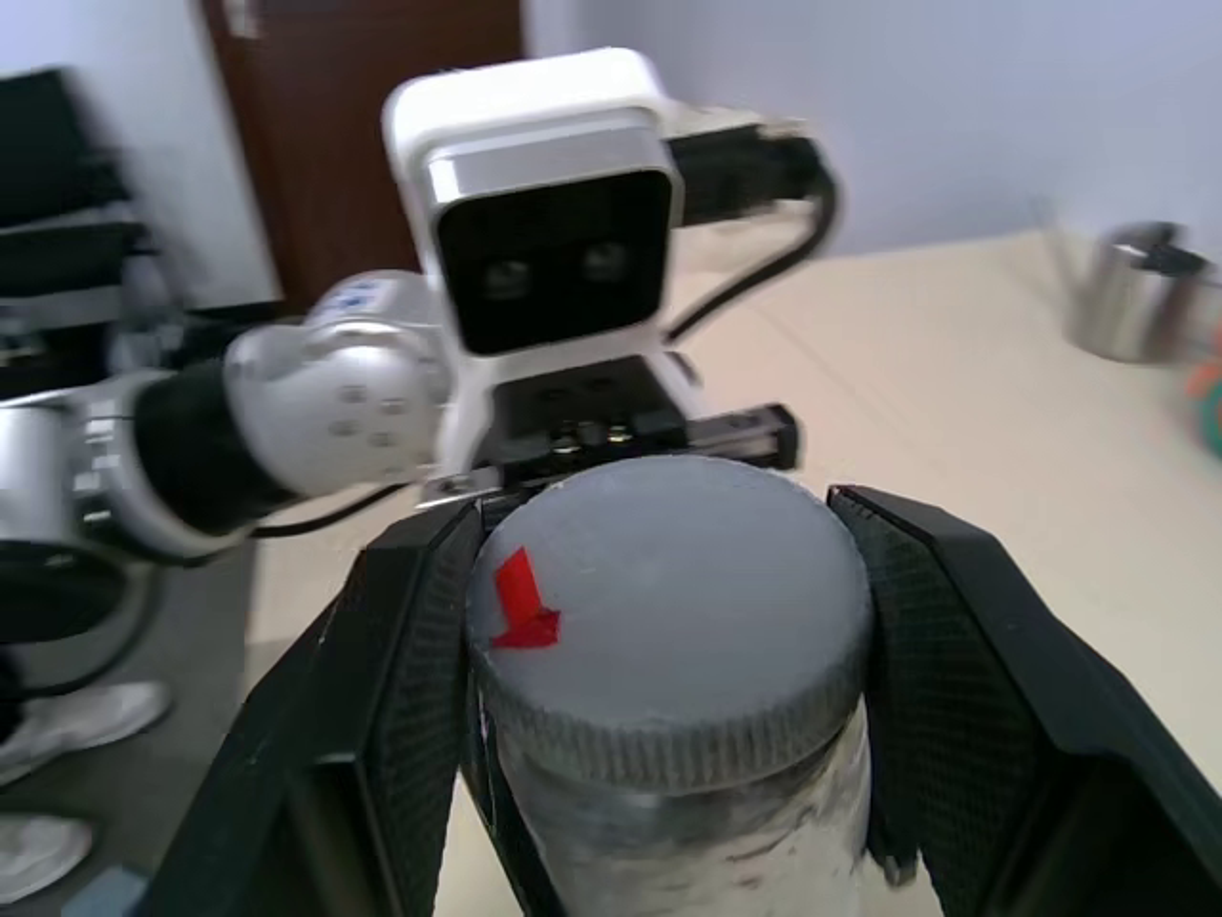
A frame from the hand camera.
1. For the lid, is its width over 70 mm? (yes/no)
No.
